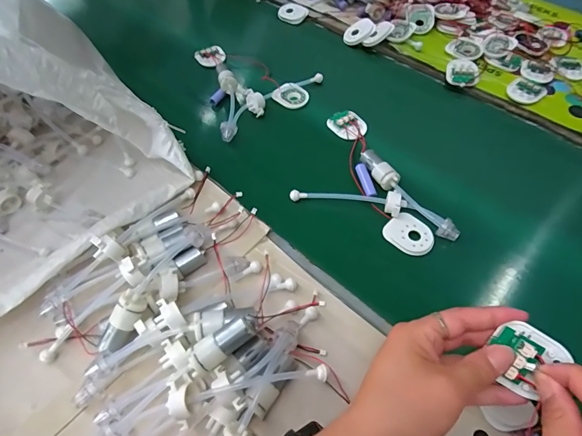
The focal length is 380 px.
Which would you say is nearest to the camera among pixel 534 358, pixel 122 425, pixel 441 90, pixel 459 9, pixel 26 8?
pixel 534 358

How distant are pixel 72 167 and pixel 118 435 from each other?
37.4cm

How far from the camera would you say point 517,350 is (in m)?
0.272

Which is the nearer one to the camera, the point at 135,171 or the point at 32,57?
the point at 32,57

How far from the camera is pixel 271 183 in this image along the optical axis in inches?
22.71

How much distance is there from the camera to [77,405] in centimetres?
35.9

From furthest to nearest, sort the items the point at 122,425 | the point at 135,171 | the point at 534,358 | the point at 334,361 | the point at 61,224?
1. the point at 135,171
2. the point at 61,224
3. the point at 334,361
4. the point at 122,425
5. the point at 534,358

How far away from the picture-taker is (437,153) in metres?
0.653

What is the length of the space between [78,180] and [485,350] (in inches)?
20.74

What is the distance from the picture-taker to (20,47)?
357mm

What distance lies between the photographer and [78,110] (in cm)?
39.3

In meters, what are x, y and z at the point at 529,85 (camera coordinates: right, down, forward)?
(0.375, -0.209, 0.591)

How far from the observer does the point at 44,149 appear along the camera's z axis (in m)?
0.533

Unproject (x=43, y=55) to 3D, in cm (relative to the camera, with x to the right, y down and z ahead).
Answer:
(-24.4, -16.1, 37.4)

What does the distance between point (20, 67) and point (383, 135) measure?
0.514 metres

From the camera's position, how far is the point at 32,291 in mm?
400

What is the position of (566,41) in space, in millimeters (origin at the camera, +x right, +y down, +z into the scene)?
(496, -318, 678)

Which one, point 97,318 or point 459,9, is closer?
point 97,318

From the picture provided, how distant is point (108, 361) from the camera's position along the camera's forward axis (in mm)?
351

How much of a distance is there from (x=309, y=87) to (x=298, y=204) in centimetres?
24.6

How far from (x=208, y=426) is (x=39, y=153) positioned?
438mm

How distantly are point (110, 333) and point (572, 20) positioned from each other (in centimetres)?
94.3
